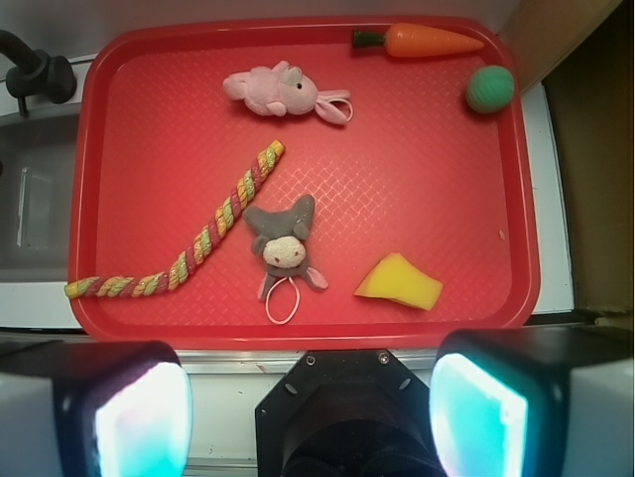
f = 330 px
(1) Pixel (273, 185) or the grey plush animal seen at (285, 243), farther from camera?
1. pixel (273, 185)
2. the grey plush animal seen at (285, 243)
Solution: 1
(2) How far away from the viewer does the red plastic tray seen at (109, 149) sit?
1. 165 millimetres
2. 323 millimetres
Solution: 2
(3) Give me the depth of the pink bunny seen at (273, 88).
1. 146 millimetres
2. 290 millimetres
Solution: 2
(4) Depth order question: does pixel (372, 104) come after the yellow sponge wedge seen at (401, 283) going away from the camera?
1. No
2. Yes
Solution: 2
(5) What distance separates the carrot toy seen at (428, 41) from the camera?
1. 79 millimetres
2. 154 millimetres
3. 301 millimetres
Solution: 3
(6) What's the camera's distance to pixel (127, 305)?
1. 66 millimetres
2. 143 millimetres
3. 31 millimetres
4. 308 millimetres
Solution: 4
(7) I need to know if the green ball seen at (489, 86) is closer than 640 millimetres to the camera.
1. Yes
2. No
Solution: 1
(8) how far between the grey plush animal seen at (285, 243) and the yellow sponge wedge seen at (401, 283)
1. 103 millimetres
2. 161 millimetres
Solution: 1
